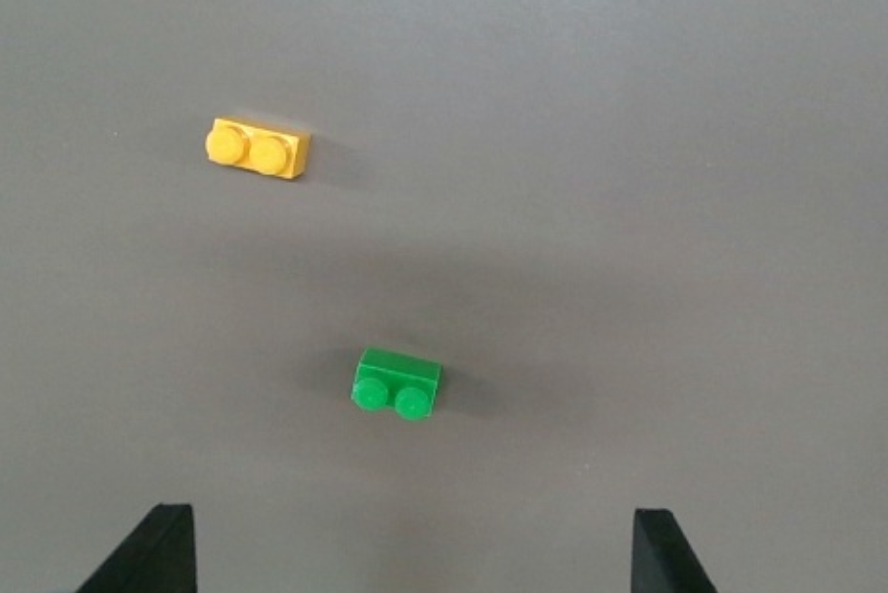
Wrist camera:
Is the green brick at pixel [397, 382] positioned to the left of the end effector? True or false?
Answer: True
In terms of the image's left and right, which way does the yellow block at pixel [257, 150] go to reach the green brick at pixel [397, 382]?
Answer: right
Would the fingertips end up beyond the green brick at pixel [397, 382] if the gripper moved forward exactly 230 millimetres? True or false?
Answer: False
Which direction on screen, down or up, brings the green brick at pixel [397, 382] to the yellow block at pixel [257, 150]?
Answer: up
